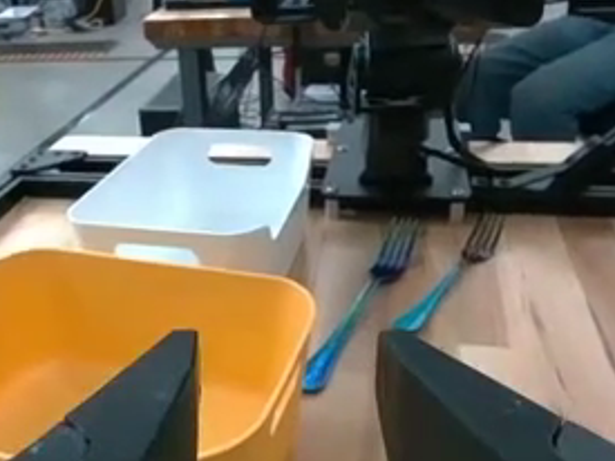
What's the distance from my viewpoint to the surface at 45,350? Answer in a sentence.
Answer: Measured from the camera, the surface at 45,350 is 17.5 inches away.
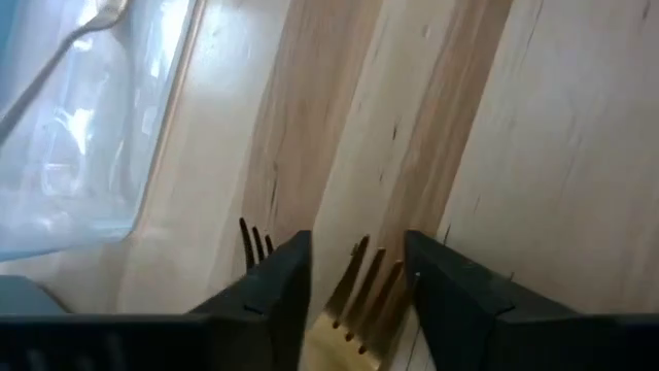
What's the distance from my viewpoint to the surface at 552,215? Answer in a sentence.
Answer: Measured from the camera, the surface at 552,215 is 3.5 inches away.
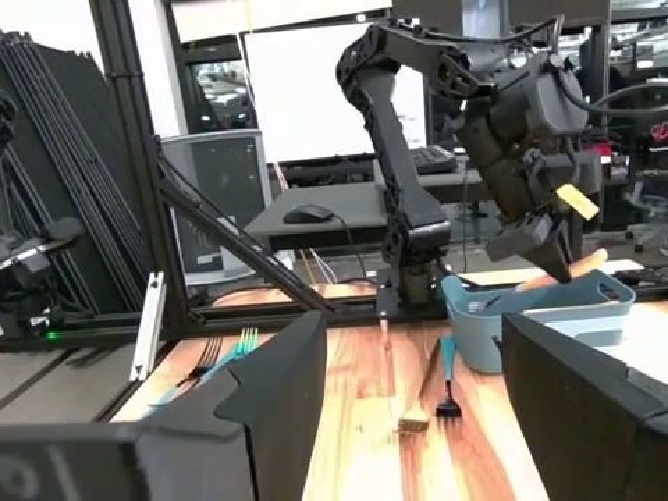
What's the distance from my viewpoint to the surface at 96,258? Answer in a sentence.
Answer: Measured from the camera, the surface at 96,258 is 106.4 inches away.
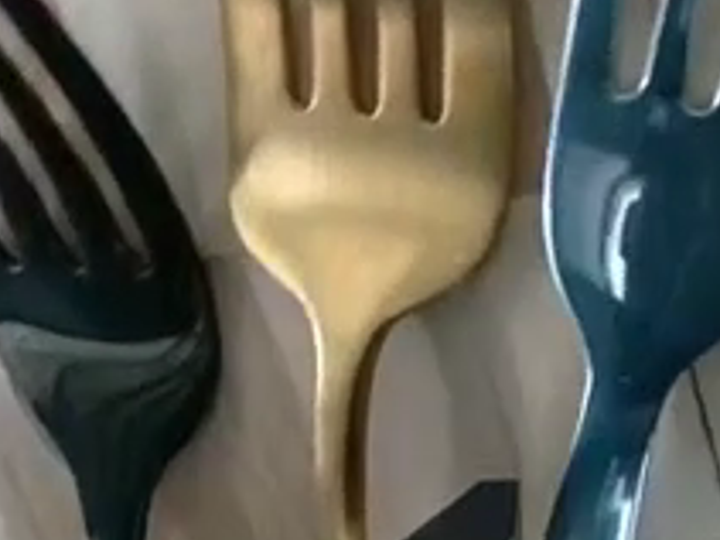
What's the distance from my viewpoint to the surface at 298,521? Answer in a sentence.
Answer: Measured from the camera, the surface at 298,521 is 4.8 inches away.
